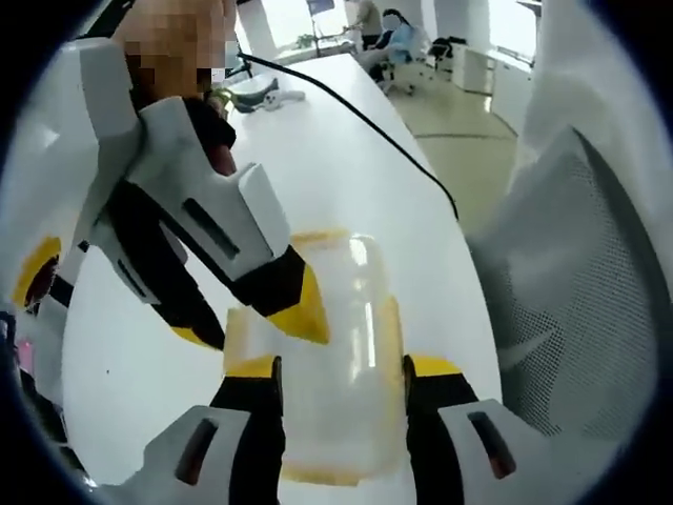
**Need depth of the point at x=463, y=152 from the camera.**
~1.553 m

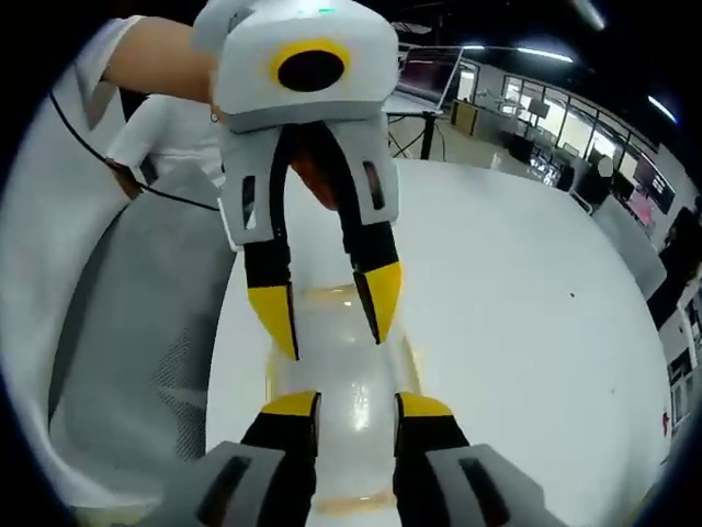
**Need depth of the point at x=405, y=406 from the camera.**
~0.093 m

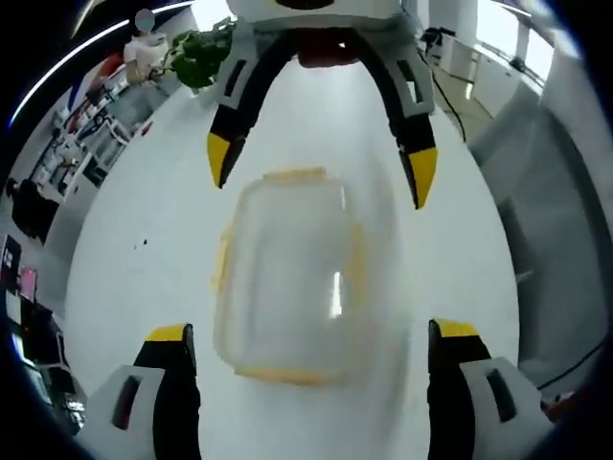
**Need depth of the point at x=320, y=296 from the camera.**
~0.208 m

